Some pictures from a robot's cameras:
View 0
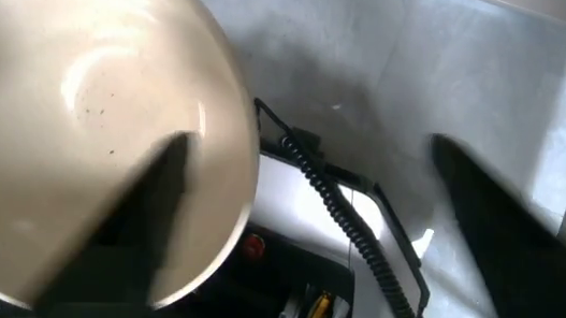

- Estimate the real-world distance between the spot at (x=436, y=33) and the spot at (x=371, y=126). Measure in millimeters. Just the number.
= 183
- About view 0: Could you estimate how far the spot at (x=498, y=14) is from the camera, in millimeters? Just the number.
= 540
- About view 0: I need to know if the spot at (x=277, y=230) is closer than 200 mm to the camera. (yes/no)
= No.
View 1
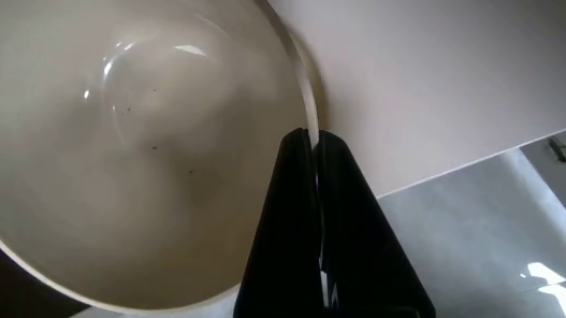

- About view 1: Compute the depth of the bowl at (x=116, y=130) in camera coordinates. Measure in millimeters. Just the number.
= 208
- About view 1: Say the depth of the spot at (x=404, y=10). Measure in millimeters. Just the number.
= 199
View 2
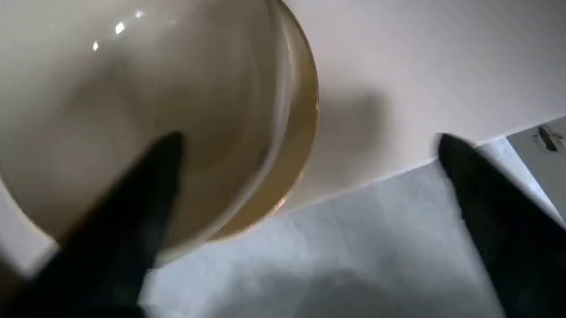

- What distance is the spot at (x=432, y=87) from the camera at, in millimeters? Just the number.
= 175
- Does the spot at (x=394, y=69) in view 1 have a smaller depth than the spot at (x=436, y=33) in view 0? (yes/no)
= Yes.
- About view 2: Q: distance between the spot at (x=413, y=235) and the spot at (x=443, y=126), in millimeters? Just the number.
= 446
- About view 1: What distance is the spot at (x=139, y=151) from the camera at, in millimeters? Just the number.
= 207
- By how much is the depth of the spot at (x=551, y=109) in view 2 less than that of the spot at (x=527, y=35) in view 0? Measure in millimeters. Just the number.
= 377
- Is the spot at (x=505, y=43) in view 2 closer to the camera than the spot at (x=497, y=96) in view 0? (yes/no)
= Yes.
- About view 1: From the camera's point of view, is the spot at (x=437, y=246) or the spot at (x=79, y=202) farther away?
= spot at (x=437, y=246)
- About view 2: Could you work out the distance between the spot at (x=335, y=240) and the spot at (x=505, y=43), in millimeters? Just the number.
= 491
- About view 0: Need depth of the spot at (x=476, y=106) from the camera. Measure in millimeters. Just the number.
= 575
